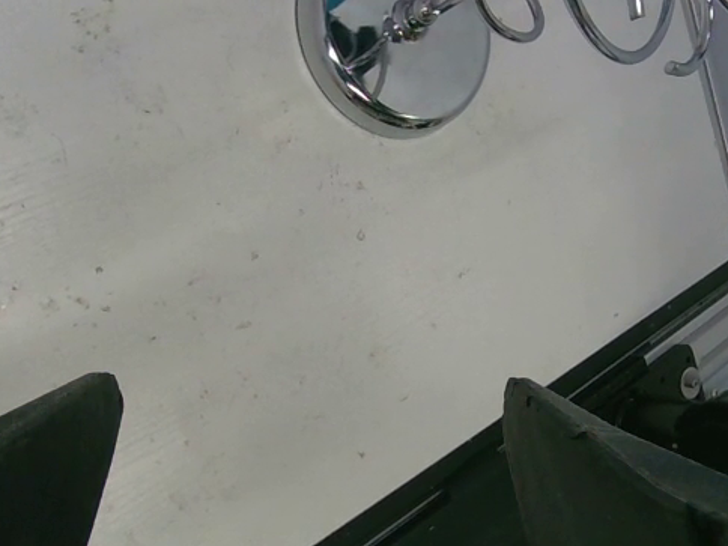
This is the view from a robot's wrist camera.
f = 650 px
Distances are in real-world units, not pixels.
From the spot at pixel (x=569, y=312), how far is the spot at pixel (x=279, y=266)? about 26.2cm
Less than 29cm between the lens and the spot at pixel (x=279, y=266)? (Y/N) N
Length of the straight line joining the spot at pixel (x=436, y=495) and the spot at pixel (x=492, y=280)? about 16.8cm
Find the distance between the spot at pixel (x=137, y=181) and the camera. about 37.5cm
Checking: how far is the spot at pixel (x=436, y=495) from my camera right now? about 48.0cm
